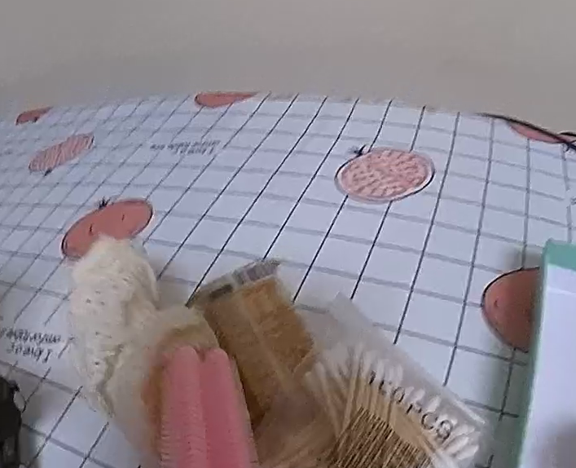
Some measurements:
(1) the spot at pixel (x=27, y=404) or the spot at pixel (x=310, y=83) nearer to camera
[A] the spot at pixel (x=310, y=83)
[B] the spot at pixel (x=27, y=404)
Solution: [B]
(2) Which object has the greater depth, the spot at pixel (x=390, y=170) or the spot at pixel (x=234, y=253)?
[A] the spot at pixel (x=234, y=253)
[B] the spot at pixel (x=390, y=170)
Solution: [B]
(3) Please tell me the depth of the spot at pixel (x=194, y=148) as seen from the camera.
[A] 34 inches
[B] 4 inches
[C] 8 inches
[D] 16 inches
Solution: [D]
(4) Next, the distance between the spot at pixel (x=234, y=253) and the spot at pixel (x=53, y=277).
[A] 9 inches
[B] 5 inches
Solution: [B]
